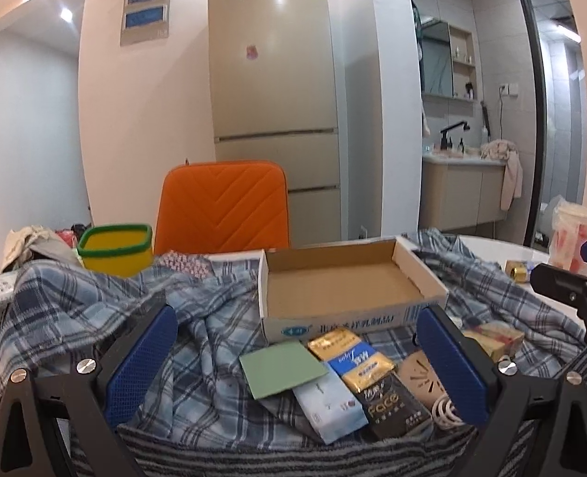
| closer to viewer the point at (198, 228) vs the point at (84, 37) | point at (198, 228) |
| more distant: the point at (321, 276) or the point at (380, 196) | point at (380, 196) |
| the point at (226, 338) observed depth (centimeters) | 33 |
| larger camera distance the point at (318, 157) or the point at (349, 381) | point at (318, 157) |
| the point at (321, 276)–the point at (380, 196) distance (centimeters) | 102 |
